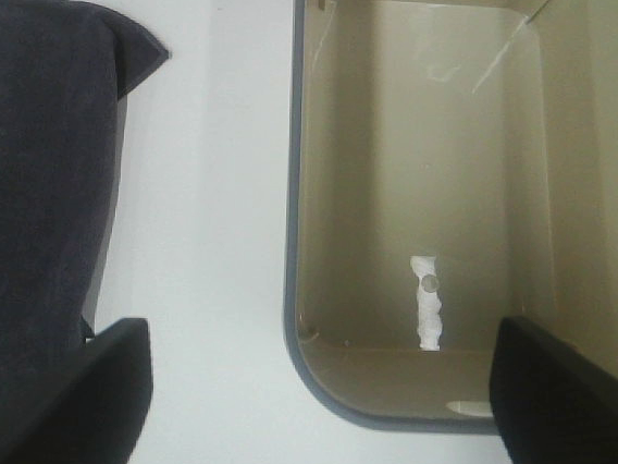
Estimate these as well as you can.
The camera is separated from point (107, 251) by 0.44 m.
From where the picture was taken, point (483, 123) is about 0.47 m away.
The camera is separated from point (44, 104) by 0.44 m.
